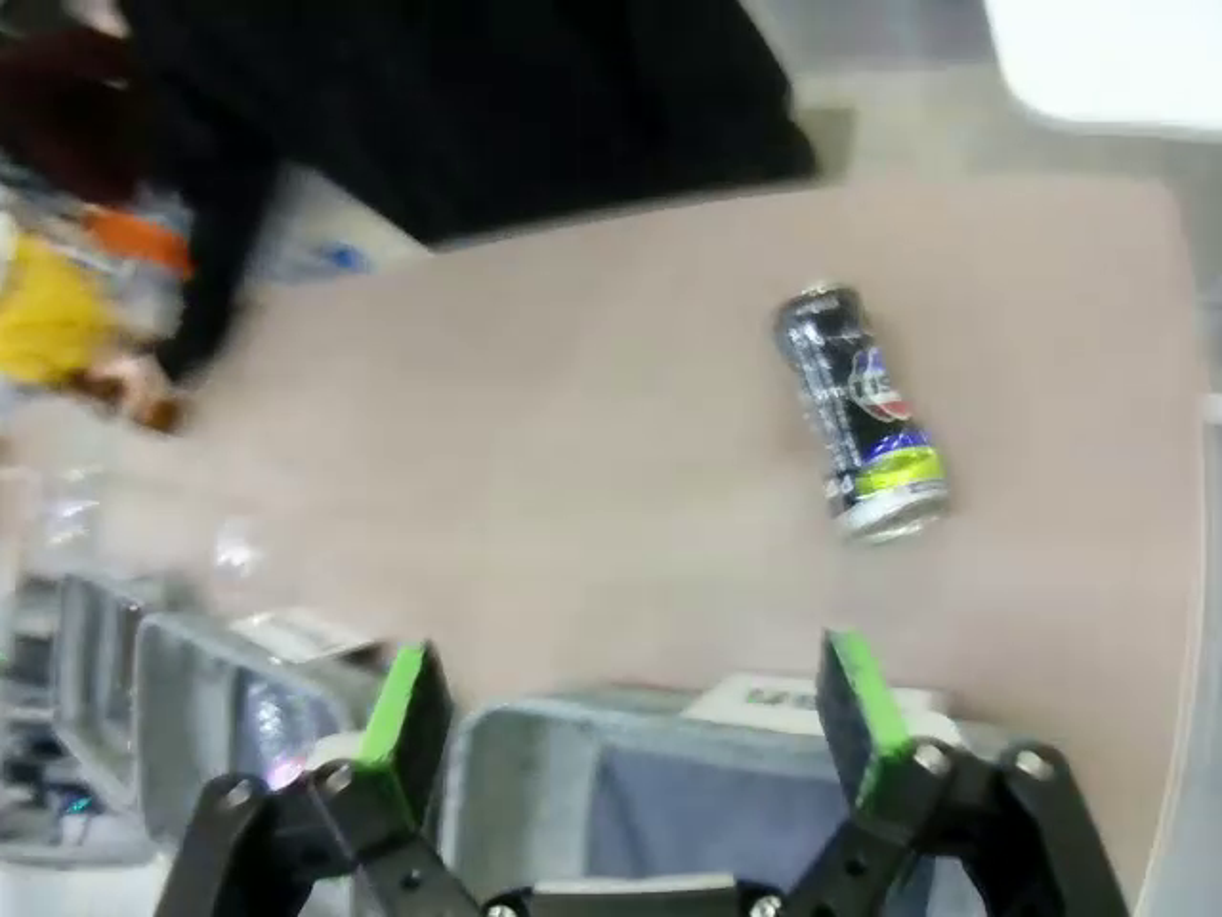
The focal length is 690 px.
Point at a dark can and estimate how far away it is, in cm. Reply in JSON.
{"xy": [858, 413], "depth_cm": 32.6}
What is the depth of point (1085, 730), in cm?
26.9
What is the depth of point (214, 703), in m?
0.553
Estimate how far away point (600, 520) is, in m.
0.440
